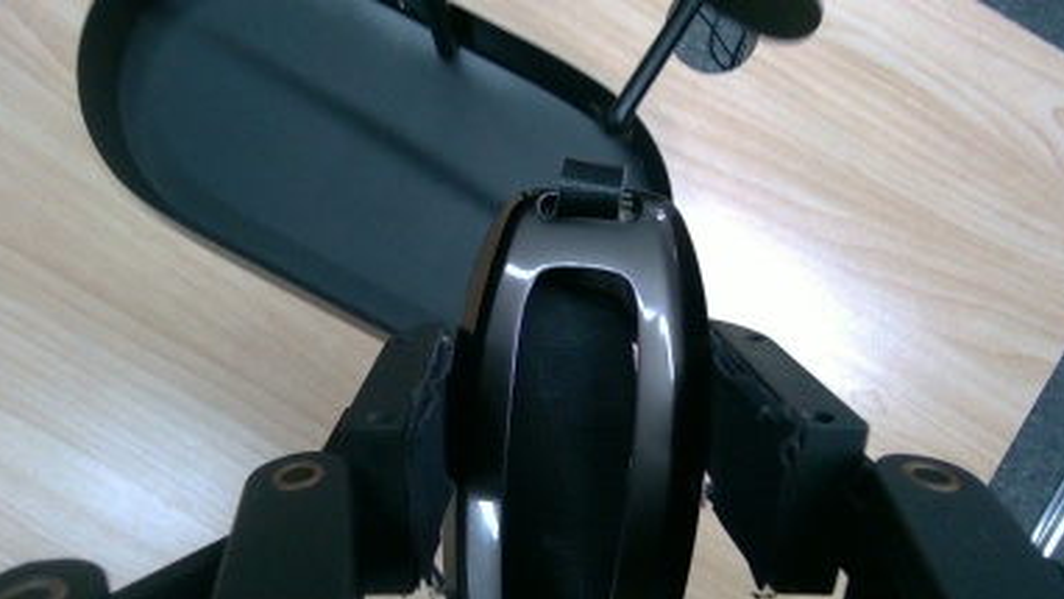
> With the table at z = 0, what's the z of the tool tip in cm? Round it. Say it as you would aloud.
Twenty centimetres.
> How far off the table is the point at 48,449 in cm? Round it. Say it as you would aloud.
Zero centimetres.
